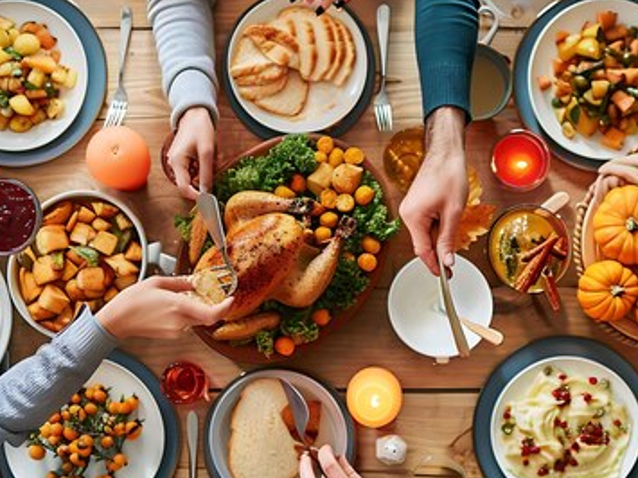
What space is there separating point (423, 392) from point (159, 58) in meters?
0.92

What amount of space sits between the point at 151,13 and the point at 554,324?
1096 mm

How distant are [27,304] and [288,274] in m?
0.58

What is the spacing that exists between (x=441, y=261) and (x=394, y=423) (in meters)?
0.45

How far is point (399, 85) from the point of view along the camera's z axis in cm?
171

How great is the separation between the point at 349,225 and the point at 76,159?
648 mm

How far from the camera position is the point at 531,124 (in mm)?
1673

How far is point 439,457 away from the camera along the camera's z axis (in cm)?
164

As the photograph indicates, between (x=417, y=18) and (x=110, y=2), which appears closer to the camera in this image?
(x=417, y=18)

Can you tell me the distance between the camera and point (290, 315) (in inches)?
62.1

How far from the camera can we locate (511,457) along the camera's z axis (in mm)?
1613

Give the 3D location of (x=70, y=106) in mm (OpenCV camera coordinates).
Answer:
(-548, -292, 1728)

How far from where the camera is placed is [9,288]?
1.65 metres

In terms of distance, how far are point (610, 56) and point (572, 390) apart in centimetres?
71

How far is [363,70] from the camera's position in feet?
5.56

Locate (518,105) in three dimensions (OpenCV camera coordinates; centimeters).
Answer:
(43, -29, 167)

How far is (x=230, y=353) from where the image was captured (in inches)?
63.7

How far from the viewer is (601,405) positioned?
1600 mm

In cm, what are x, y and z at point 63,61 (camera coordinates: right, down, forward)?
(-57, -40, 174)
